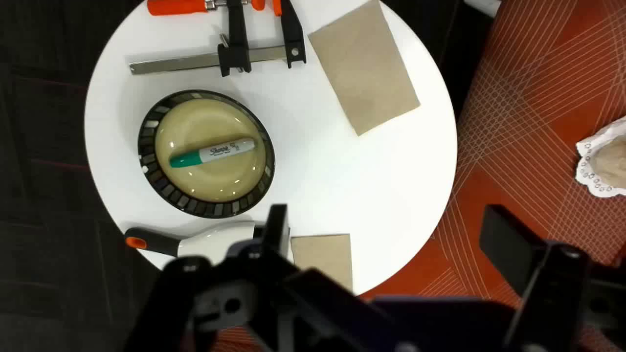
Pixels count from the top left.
Operator: Would the test x > width / 2 evaluate to true for the slim grey-and-green marker at (212, 153)?
Robot: No
Operator: With x growing to the right, is centre_x minus the slim grey-and-green marker at (212, 153)'s x less than zero?
Robot: No
